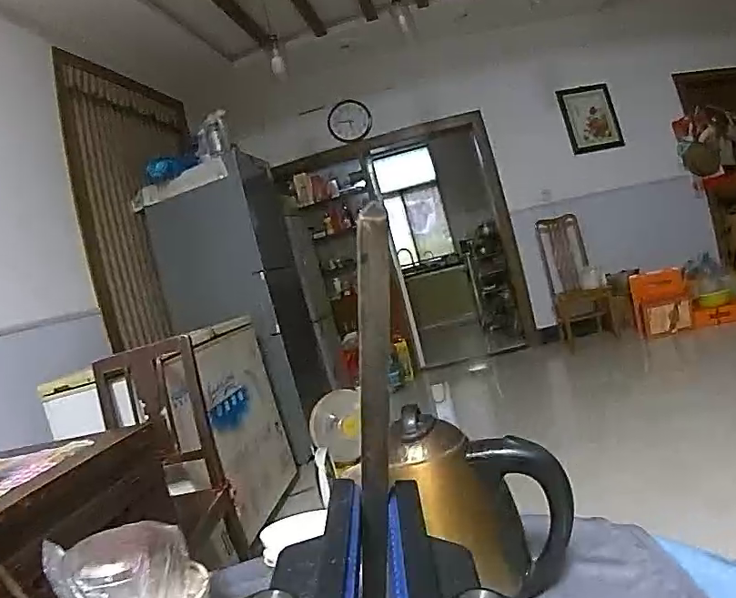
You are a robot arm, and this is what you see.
less depth (point (627, 188) vs the brass kettle at pixel (454, 489)) - the brass kettle at pixel (454, 489)
point (368, 194) range from camera - 16.0 feet
point (53, 509) vs point (460, 175) closest - point (53, 509)
point (434, 119) camera distance - 14.9 feet
